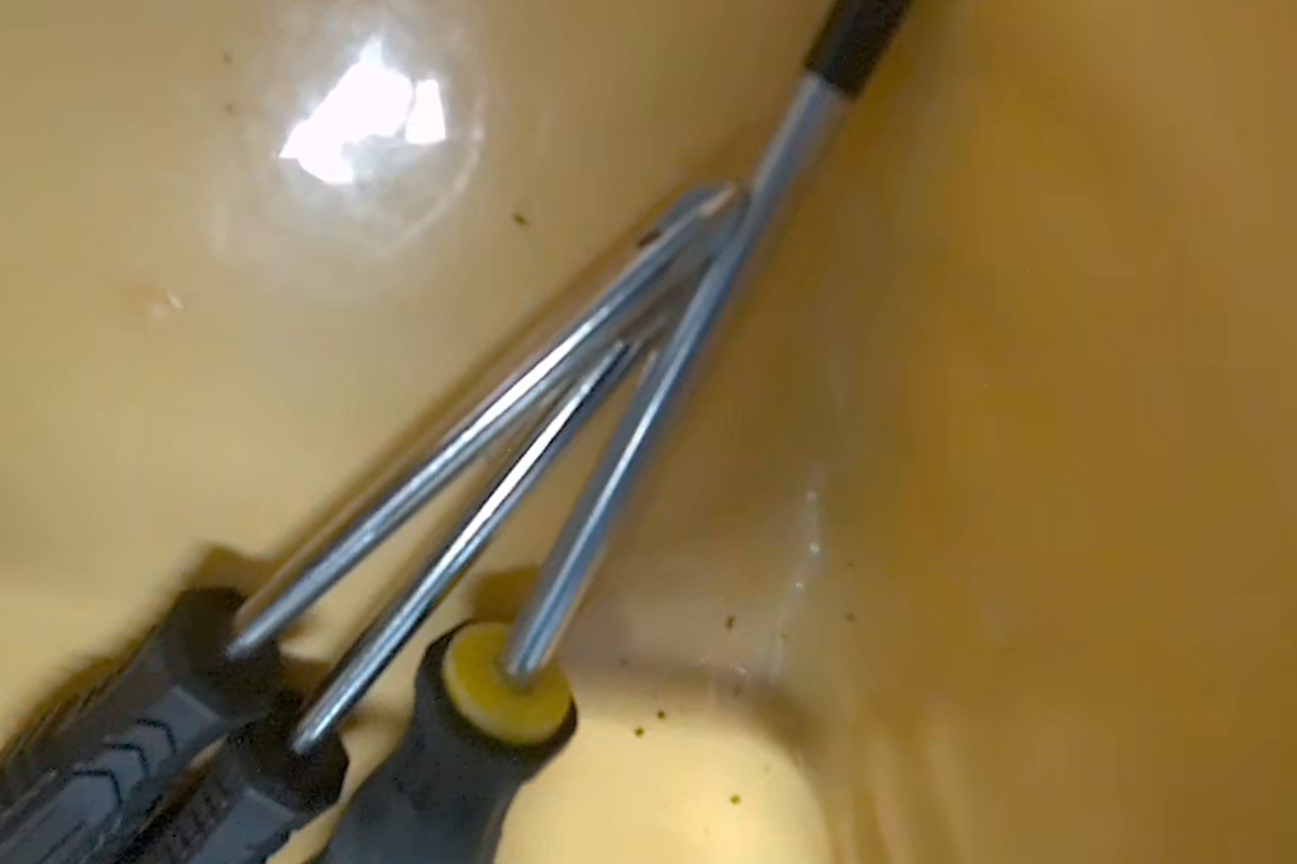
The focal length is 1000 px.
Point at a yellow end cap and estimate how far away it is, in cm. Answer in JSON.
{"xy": [515, 716], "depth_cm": 11.7}
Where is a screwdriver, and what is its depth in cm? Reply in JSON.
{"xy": [82, 778], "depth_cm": 12.8}
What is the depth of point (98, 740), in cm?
12.7
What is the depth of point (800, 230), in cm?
9.3
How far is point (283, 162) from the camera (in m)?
0.094
